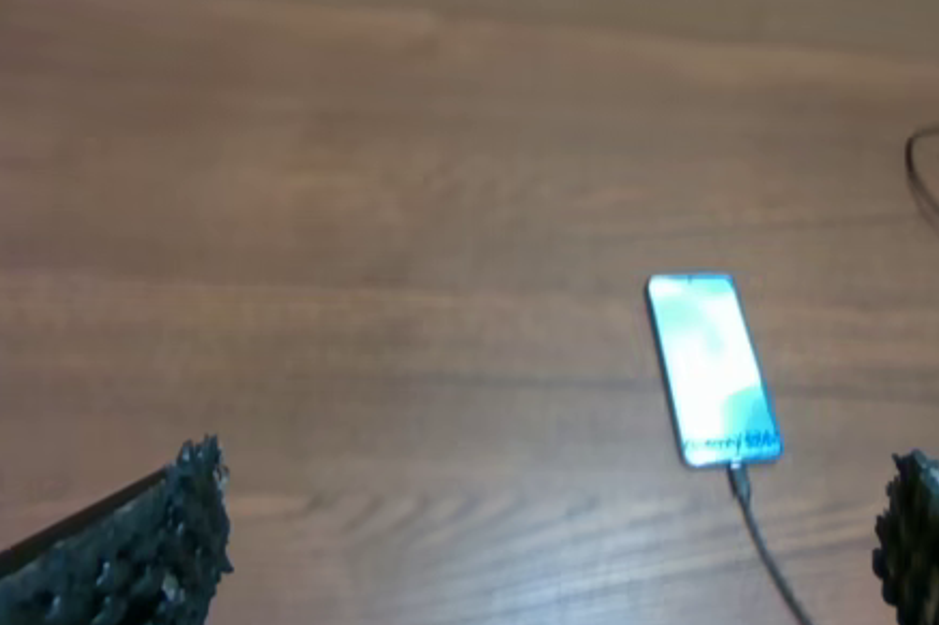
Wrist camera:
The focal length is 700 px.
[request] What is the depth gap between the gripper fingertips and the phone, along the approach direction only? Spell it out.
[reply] three hundred forty-seven millimetres
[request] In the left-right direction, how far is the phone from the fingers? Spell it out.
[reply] right one hundred seventeen millimetres
